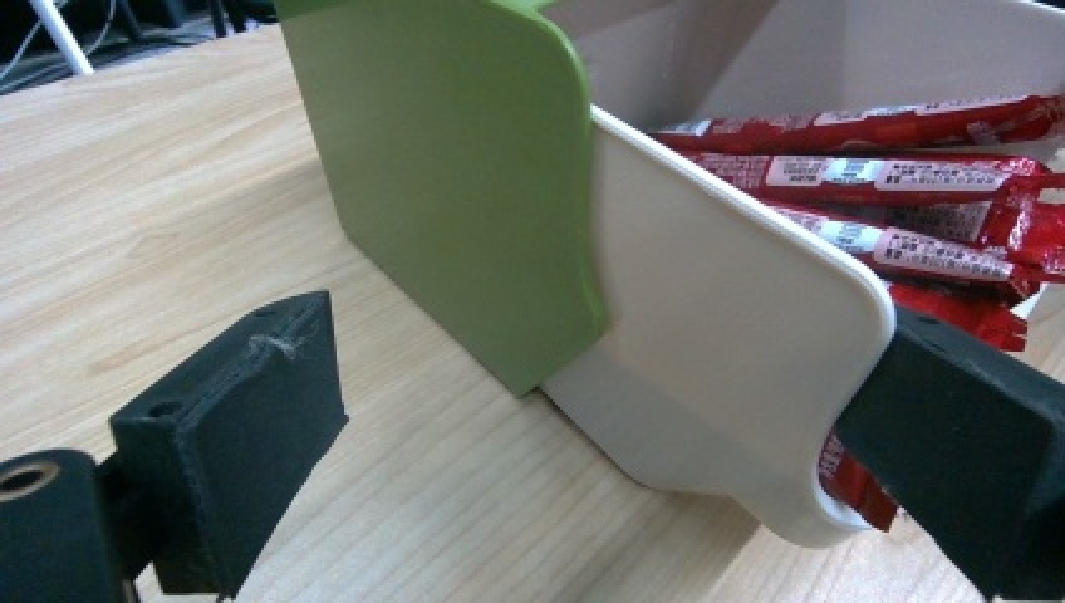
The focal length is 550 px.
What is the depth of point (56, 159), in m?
0.283
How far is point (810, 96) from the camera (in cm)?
19.5
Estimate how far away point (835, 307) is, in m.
0.076
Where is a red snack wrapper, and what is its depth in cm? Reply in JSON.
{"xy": [862, 182], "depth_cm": 16.0}
